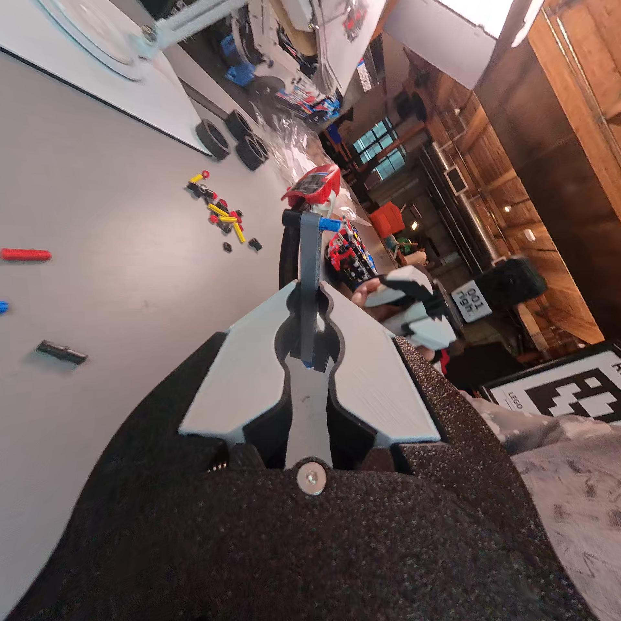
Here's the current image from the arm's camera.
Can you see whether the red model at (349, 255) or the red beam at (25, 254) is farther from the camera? the red model
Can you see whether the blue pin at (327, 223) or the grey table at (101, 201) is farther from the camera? the grey table
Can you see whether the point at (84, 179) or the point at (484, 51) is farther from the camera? the point at (484, 51)
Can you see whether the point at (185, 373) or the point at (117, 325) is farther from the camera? the point at (117, 325)
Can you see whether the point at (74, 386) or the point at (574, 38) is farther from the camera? the point at (574, 38)
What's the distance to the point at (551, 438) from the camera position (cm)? 33.3 centimetres
